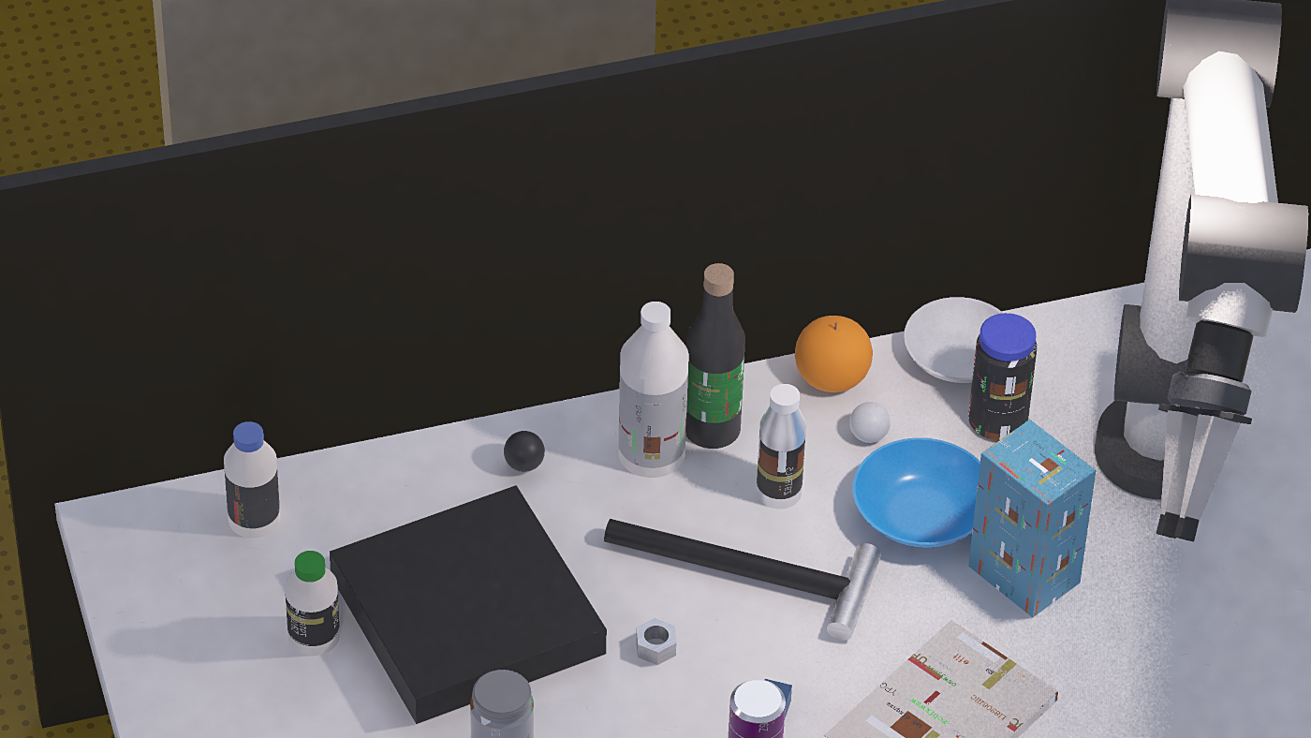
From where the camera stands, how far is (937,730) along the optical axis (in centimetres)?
433.6

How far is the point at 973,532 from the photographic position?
445.7cm

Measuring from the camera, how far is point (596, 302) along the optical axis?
507.5 cm

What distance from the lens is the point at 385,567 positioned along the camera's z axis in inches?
174.35

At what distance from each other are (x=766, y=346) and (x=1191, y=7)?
1154 millimetres

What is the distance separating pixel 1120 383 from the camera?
4.465 m

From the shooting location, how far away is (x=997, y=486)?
437.9 centimetres

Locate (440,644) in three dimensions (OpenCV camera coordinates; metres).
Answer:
(-0.213, 0.273, 4.361)

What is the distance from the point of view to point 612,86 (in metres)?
4.831

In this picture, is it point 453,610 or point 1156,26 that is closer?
point 453,610

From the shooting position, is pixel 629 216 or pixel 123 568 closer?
pixel 123 568

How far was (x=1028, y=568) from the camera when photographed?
441.1 cm

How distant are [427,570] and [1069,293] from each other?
3.872ft

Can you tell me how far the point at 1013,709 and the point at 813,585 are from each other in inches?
9.71

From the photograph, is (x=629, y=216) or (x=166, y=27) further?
(x=166, y=27)

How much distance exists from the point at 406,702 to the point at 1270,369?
3.343 feet

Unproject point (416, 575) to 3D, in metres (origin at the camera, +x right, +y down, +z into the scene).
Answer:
(-0.240, 0.207, 4.422)
